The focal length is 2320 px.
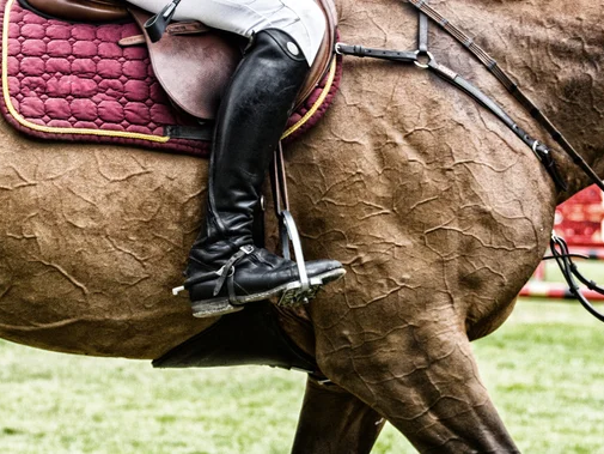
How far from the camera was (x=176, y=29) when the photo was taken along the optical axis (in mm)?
6855

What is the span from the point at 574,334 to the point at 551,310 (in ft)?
11.4

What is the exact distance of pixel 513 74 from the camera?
730 cm

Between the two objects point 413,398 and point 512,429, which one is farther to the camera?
point 512,429

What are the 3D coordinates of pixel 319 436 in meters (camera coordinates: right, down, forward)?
(0.06, 0.75, 8.28)

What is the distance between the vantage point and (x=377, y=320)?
6.99 metres

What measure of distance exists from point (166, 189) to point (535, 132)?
124cm

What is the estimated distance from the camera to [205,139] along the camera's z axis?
6835mm

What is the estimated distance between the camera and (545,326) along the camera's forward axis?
22.5 meters

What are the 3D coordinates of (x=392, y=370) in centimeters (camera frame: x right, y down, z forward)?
(27, 43, 701)

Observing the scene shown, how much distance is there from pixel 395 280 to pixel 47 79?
1.19m

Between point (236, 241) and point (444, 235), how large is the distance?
670 mm

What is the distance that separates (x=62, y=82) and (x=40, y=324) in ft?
2.45

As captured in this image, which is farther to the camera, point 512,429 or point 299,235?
point 512,429

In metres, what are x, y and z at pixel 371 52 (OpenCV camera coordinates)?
(0.21, -0.53, 7.08)

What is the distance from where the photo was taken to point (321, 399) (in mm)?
8258

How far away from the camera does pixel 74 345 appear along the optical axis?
7.18 metres

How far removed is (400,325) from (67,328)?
1.00 m

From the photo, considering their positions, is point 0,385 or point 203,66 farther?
point 0,385

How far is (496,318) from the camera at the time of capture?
7.34 metres

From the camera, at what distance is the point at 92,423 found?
14198 mm
